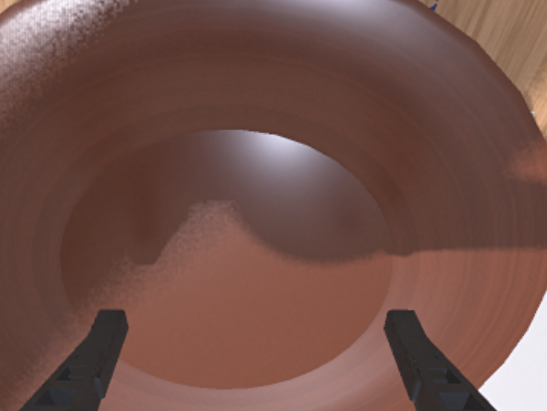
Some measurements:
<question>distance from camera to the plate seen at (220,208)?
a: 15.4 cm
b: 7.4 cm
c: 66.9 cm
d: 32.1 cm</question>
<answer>a: 15.4 cm</answer>
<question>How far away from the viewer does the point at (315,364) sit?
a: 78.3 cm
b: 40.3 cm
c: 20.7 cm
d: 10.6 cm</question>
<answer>c: 20.7 cm</answer>
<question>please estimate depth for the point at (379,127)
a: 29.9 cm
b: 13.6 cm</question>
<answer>b: 13.6 cm</answer>
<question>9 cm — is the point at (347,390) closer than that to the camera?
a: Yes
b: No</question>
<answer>b: No</answer>
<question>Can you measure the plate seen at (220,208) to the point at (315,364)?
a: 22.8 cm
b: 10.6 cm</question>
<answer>b: 10.6 cm</answer>
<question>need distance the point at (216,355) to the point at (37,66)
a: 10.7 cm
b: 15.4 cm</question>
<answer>b: 15.4 cm</answer>
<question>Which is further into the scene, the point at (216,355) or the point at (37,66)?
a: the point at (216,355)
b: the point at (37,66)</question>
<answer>a: the point at (216,355)</answer>
